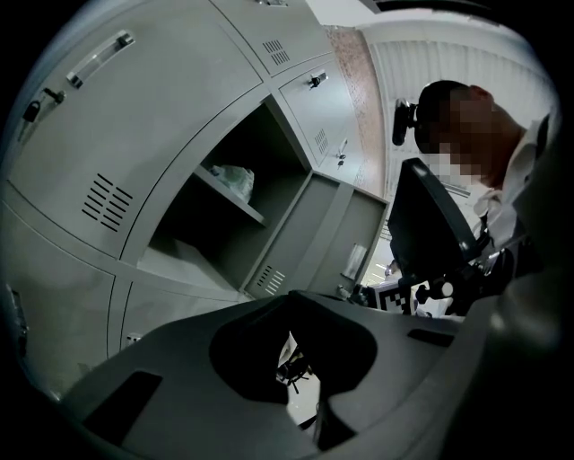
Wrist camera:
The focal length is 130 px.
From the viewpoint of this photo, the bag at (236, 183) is 12.7 in away.
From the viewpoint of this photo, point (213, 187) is 10.4 in away.
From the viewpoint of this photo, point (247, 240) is 16.1 in away.
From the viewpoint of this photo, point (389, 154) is 122.8 in away.
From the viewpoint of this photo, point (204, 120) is 6.4 in away.
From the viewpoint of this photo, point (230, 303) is 12.6 in away.
